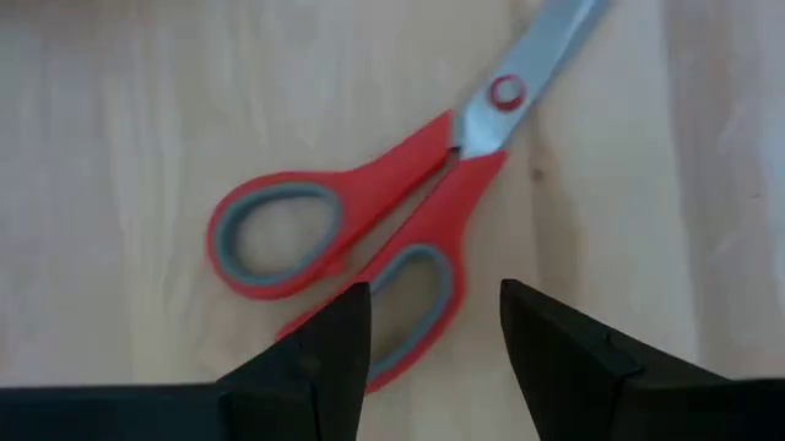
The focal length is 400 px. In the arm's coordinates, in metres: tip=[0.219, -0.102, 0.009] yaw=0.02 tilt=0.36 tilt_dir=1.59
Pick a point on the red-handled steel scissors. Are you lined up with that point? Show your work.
Red-handled steel scissors: pixel (405, 233)
Where the gripper would land: (427, 285)
Offset right in the image ≈ -0.008 m
Offset up in the image ≈ 0.017 m
Image right, in the arm's axes = (cos(yaw), sin(yaw)) = (cos(0.02), sin(0.02)) = (1.000, 0.020)
Image up, in the arm's axes = (-sin(yaw), cos(yaw)) = (-0.020, 1.000)
Move = offset right * image right + offset up * image up = -0.008 * (1.000, 0.020) + 0.017 * (-0.020, 1.000) = (-0.008, 0.017) m
Target = tip + move = (0.219, -0.102) + (-0.008, 0.017) = (0.211, -0.085) m
Distance to move = sqrt((-0.008)^2 + 0.017^2) = 0.019 m
Lined up (within 0.02 m)? 0.019 < 0.02, so yes
